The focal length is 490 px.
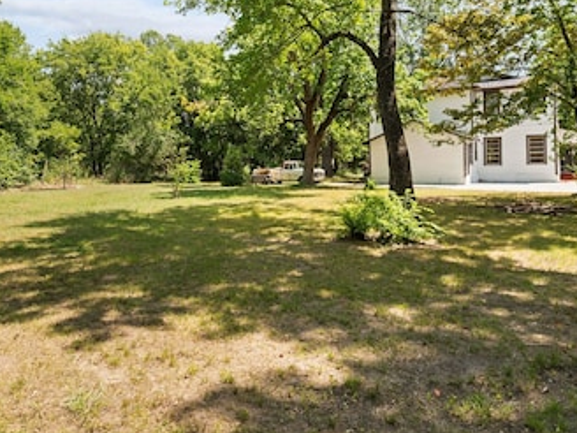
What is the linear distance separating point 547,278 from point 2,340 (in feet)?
21.2

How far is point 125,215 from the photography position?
1358cm

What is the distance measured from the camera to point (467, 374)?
398 cm

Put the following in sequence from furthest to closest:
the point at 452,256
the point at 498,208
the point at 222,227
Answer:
the point at 498,208 → the point at 222,227 → the point at 452,256

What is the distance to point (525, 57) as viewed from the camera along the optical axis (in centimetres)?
1496

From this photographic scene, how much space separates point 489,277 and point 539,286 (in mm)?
627

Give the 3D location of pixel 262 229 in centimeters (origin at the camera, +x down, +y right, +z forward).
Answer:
(25, -57, 1103)

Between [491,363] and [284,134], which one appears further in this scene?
[284,134]

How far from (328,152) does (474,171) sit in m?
12.3

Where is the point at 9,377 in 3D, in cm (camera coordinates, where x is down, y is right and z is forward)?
(124, -218, 393)

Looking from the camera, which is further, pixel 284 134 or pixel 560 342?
pixel 284 134

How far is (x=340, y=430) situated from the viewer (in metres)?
3.22

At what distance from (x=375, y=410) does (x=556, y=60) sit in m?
13.4

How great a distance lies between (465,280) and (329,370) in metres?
3.33

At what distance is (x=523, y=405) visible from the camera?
351 cm

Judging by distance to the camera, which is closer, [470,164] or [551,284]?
[551,284]

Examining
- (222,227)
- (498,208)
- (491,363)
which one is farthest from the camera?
(498,208)

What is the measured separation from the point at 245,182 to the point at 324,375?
24.4 meters

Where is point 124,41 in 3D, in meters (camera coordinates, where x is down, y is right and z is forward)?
(-14.54, -13.59, 38.94)

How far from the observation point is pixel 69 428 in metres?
3.23

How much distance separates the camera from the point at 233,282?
6.67 m

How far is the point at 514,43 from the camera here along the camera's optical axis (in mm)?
14705

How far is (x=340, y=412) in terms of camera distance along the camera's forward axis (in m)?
3.42
